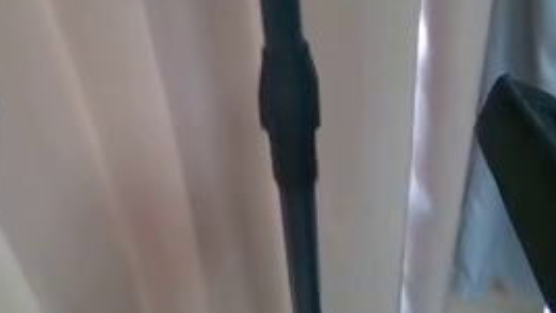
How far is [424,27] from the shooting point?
51.2 cm

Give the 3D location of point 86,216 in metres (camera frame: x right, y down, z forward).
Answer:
(-0.176, 0.055, 0.604)

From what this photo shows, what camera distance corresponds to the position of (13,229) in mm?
582

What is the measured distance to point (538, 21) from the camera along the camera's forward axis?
1.700 ft

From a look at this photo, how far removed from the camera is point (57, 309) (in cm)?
67.6

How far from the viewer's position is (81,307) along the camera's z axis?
27.08 inches

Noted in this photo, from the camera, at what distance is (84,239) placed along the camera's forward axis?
0.62 m

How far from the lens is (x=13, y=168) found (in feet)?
1.77

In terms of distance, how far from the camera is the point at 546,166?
0.13 m

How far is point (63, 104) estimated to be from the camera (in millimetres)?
515
